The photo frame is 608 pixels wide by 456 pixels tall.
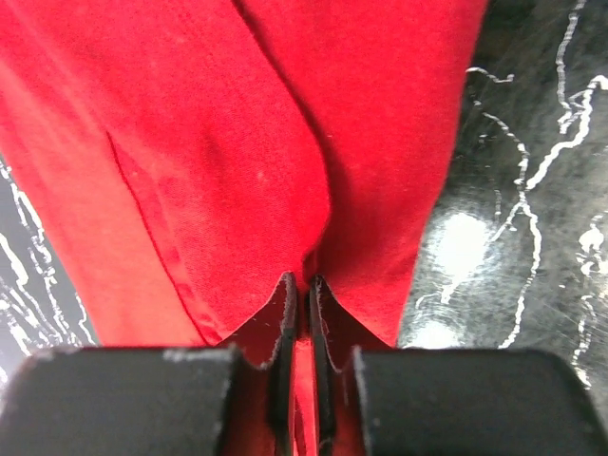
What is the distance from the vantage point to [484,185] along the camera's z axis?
0.13 meters

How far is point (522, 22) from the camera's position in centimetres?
10.5

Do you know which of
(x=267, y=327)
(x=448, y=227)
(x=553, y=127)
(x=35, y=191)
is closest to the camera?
(x=267, y=327)

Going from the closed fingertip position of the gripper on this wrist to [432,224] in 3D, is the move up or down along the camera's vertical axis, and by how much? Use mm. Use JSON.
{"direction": "up", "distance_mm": 22}

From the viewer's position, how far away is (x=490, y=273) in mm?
149

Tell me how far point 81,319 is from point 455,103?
331mm

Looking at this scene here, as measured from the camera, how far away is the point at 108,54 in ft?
0.48

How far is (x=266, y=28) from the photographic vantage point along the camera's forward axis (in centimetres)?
12.3

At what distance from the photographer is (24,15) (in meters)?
0.15

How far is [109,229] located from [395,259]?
16.9 cm

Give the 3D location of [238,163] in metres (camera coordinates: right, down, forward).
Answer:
(-0.028, -0.028, 0.150)

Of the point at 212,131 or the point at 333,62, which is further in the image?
the point at 212,131

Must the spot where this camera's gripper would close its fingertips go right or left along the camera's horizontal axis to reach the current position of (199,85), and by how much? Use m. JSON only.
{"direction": "left", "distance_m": 0.040}

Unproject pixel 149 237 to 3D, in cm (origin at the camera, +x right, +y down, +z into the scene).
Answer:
(-9.0, 0.3, 21.0)

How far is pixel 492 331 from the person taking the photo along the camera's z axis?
0.16 metres

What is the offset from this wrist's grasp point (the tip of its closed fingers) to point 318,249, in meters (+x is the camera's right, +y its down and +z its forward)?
(0.006, -0.012, 0.006)

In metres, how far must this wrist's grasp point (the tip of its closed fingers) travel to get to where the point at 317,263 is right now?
0.01

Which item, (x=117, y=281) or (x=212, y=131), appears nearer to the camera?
(x=212, y=131)

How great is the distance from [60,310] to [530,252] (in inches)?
13.99

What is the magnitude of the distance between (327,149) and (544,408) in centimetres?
11.5

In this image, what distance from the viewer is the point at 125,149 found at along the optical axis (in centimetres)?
16.7

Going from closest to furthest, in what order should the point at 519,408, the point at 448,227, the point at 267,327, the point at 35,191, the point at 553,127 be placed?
the point at 519,408 → the point at 267,327 → the point at 553,127 → the point at 448,227 → the point at 35,191

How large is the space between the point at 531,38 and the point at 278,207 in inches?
3.96

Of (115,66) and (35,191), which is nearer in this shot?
(115,66)

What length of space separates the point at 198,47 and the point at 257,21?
26 millimetres

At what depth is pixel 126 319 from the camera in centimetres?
26.4

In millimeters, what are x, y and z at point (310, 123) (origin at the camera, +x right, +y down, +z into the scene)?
(1, -39, 134)
